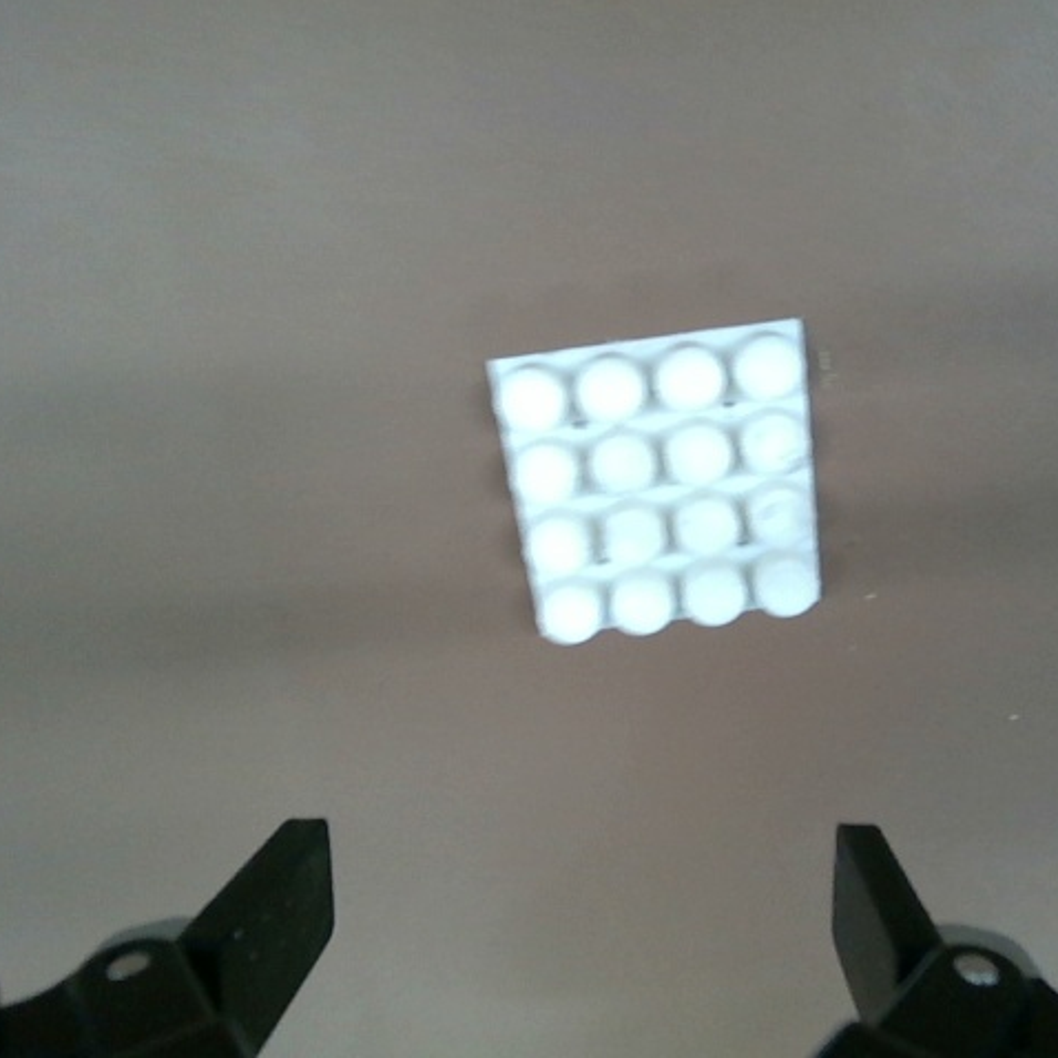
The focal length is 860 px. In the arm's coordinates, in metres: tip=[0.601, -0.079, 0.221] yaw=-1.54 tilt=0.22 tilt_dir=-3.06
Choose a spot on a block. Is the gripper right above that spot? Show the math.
Block: at (658, 454)
Where the gripper would land: (610, 501)
Gap right in the image ≈ 0.021 m
Gap up in the image ≈ 0.020 m
Image right, in the arm's axes = (cos(yaw), sin(yaw)) = (cos(-1.54), sin(-1.54)) = (0.031, -1.000)
Image up, in the arm's axes = (-sin(yaw), cos(yaw)) = (1.000, 0.031)
Move = gap right * image right + gap up * image up = 0.021 * (0.031, -1.000) + 0.020 * (1.000, 0.031) = (0.021, -0.020) m
Target = tip + move = (0.601, -0.079) + (0.021, -0.020) = (0.622, -0.099) m
Distance to move = sqrt(0.021^2 + (-0.020)^2) = 0.029 m
Lined up (within 0.02 m)? 0.029 >= 0.02, so no
